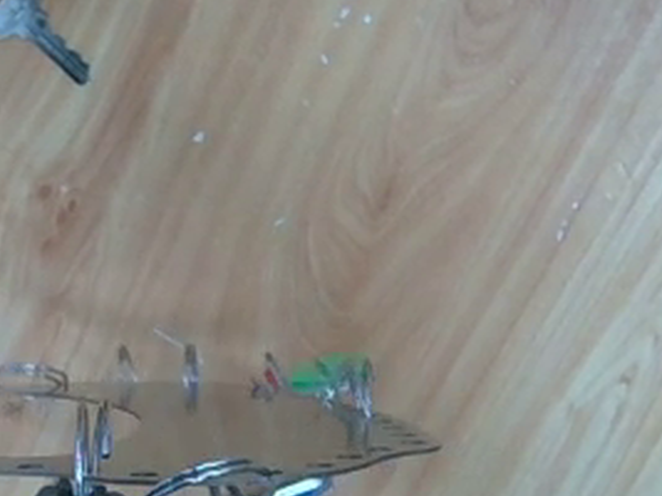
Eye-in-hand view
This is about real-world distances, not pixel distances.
point-to-point distance the spot at (192, 350)–the spot at (633, 407) - 139 millimeters
point-to-point distance the spot at (211, 400)–the spot at (368, 355) - 54 millimeters
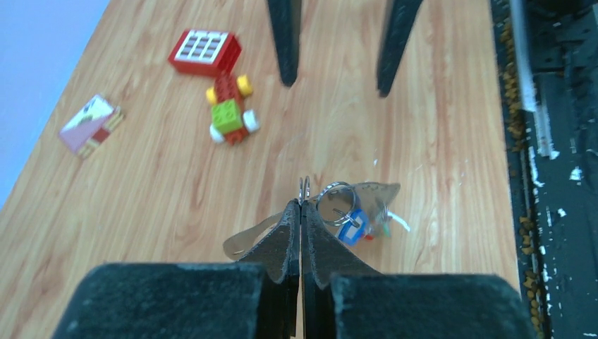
point-to-point distance the spot at (204, 220)–the spot at (15, 212) - 330 millimeters
point-to-point distance the spot at (173, 216)–the spot at (107, 258) - 102 millimeters
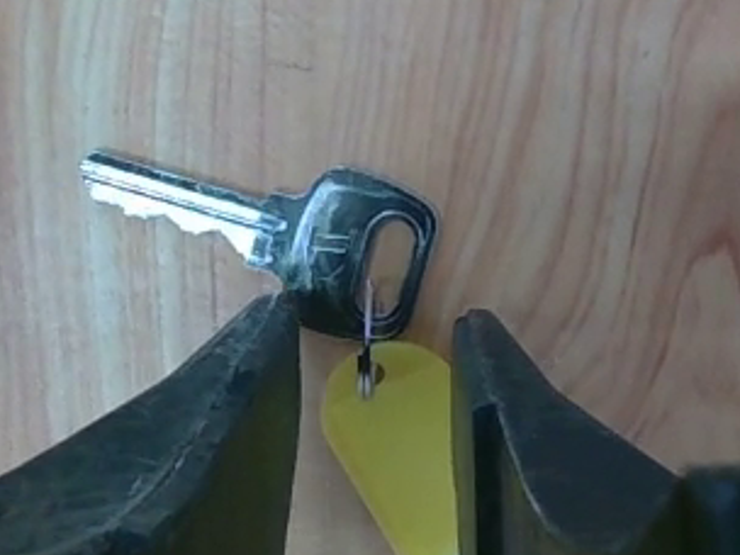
point-to-point distance the spot at (166, 451)–the spot at (419, 91) - 74 millimeters
point-to-point distance the spot at (164, 69)–the spot at (488, 376) - 71 millimeters
